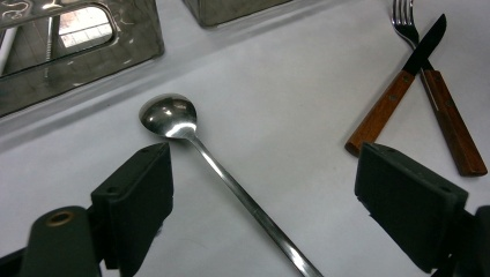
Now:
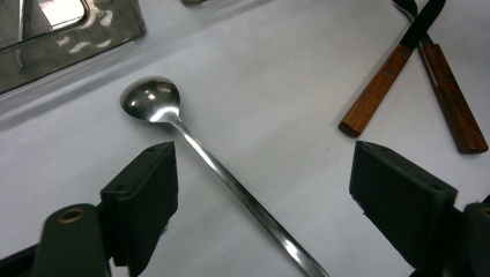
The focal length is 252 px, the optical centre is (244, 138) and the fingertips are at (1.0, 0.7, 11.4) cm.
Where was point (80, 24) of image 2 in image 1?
[107, 44]
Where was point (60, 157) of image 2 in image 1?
[81, 168]
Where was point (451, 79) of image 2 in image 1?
[451, 104]
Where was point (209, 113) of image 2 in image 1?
[223, 130]
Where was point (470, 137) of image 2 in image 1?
[470, 161]
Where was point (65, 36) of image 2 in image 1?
[90, 55]
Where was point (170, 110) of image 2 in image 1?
[186, 126]
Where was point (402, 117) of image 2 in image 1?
[405, 139]
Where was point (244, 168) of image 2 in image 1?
[255, 184]
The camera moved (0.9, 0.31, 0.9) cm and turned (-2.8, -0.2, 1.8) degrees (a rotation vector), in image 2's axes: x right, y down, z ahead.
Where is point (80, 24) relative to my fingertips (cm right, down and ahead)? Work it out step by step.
Match in image 1: (107, 44)
Lens distortion: small
With the camera's turn undone = (107, 44) rotated by (2.8, 0.2, -1.8) degrees = (102, 34)
Parallax in x = 102 - 80 = 22 px
Pixels from centre = 102 - 244 = -142 px
Depth = (focal length * move right - pixels from centre * move ahead) / parallax = (252 * 0.9 - (-142) * 0.9) / 22 = (226.8 - (-127.8)) / 22 = 354.6 / 22 = 16.1 cm
Right of the camera: about -10.7 cm
Down from the camera: about -7.4 cm
From the fingertips = (right, down, depth) - fingertips = (-10.7, -7.4, 16.1) - (1.0, 0.7, 11.4) = (-11.7, -8.1, 4.7) cm
Between the fingers? no
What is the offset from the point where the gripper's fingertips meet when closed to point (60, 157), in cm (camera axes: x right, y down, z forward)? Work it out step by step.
Match in image 1: (81, 168)
Lens distortion: small
With the camera's turn undone = (81, 168) rotated by (2.8, 0.2, -1.8) degrees = (84, 161)
Parallax in x = 84 - 60 = 24 px
Pixels from centre = 84 - 244 = -160 px
Depth = (focal length * move right - pixels from centre * move ahead) / parallax = (252 * 0.9 - (-160) * 0.9) / 24 = (226.8 - (-144)) / 24 = 370.8 / 24 = 15.5 cm
Right of the camera: about -11.5 cm
Down from the camera: about 1.2 cm
From the fingertips = (right, down, depth) - fingertips = (-11.5, 1.2, 15.5) - (1.0, 0.7, 11.4) = (-12.5, 0.5, 4.1) cm
Between the fingers? no
